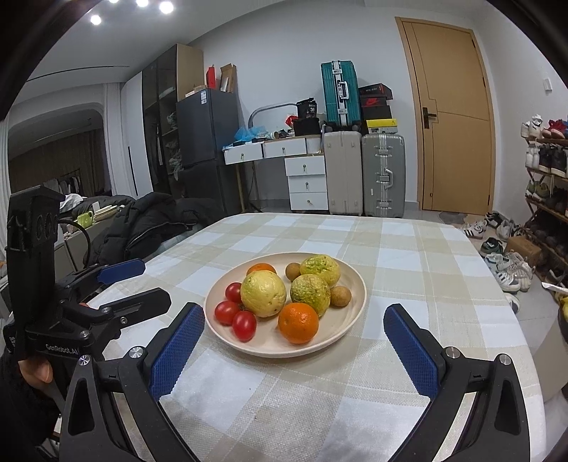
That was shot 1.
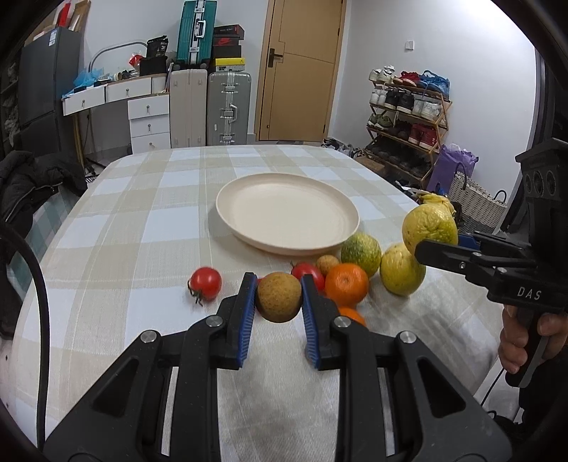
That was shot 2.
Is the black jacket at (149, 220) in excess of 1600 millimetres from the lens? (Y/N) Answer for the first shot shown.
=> N
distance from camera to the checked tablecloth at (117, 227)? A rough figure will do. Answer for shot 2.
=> 287 millimetres
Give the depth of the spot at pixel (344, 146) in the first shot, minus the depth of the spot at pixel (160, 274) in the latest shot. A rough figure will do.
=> 1383 millimetres
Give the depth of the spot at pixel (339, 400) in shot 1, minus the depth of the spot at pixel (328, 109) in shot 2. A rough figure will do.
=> -2252 millimetres
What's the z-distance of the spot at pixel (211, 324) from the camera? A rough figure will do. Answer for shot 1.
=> 223 millimetres
